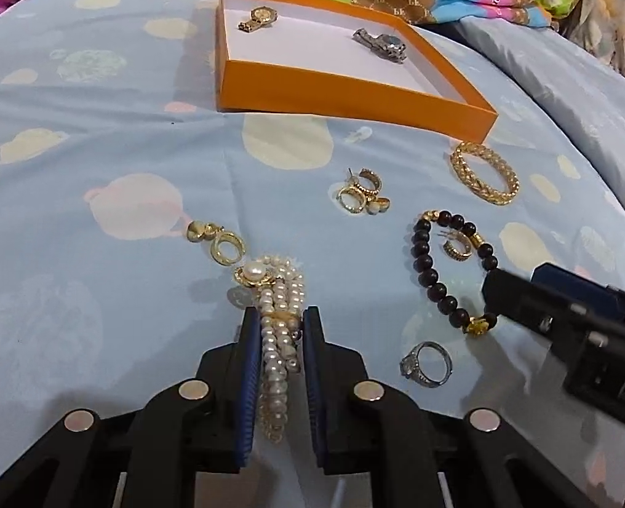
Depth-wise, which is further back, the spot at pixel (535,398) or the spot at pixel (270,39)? The spot at pixel (270,39).
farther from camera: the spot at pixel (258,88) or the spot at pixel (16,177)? The spot at pixel (258,88).
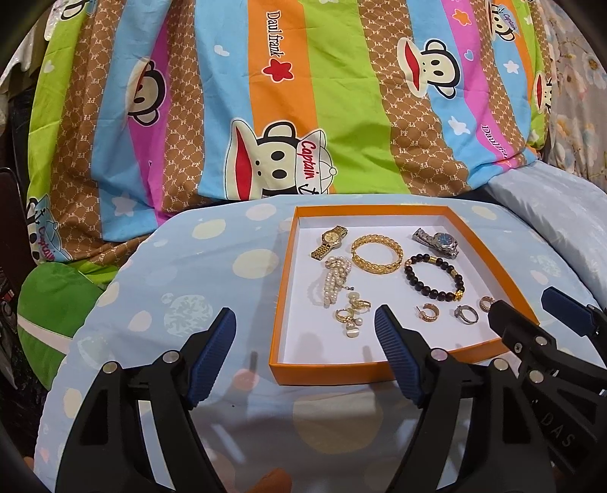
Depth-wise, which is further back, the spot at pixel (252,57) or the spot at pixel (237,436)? The spot at pixel (252,57).
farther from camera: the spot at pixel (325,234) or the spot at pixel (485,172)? The spot at pixel (485,172).
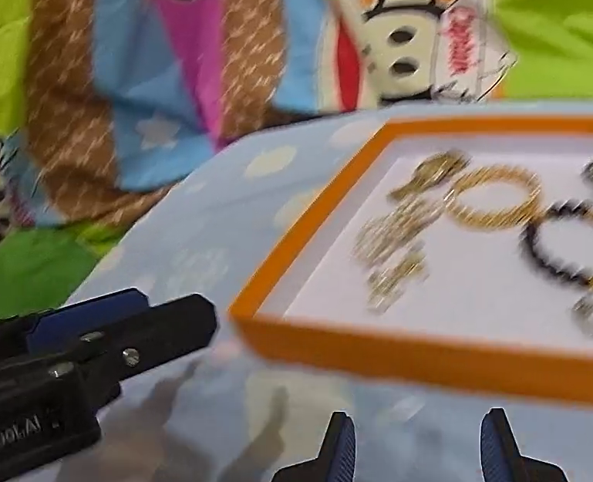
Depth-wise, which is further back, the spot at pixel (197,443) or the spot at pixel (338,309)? The spot at pixel (338,309).
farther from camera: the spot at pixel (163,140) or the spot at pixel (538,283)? The spot at pixel (163,140).
